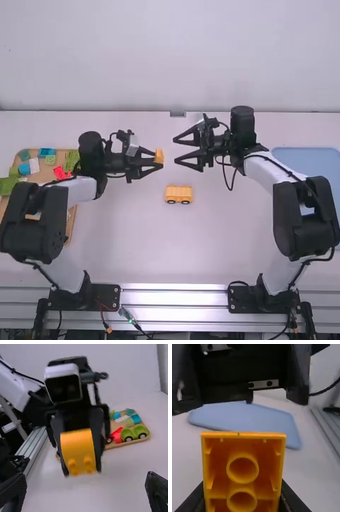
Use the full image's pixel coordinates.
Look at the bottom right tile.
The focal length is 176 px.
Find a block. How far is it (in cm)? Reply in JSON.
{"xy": [243, 481], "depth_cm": 7.3}
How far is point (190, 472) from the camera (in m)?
0.380
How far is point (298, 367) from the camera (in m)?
0.116
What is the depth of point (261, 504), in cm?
7.9
